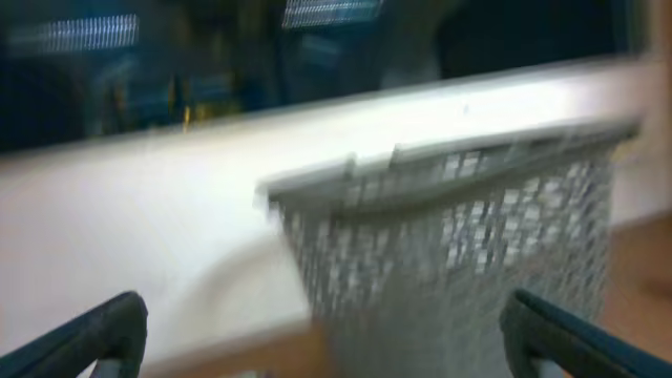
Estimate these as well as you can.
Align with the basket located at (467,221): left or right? Right for the basket located at (467,221).
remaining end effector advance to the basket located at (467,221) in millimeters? Still 171 mm.
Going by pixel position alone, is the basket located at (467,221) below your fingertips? No.
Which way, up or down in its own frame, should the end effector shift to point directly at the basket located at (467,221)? It's down in the gripper's frame.
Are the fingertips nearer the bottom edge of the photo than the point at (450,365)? No.
